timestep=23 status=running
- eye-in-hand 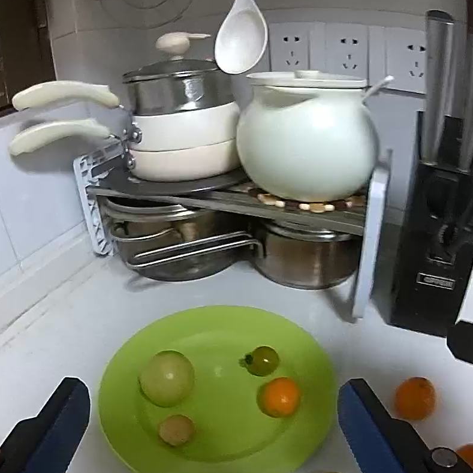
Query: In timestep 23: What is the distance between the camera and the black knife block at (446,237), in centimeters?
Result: ~31.6 cm.
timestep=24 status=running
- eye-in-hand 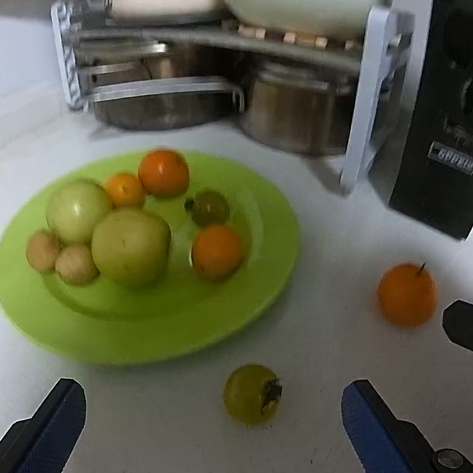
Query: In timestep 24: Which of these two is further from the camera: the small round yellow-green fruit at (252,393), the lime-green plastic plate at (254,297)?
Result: The lime-green plastic plate.
